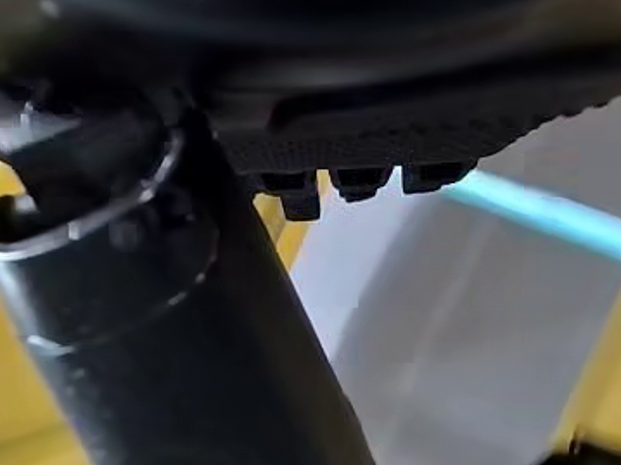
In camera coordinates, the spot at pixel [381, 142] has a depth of 7 cm.
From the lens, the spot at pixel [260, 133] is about 6 cm away.
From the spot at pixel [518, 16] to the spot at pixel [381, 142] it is 2 cm.
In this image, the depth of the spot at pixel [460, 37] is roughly 5 cm.
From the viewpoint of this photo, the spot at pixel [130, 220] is 5 cm away.
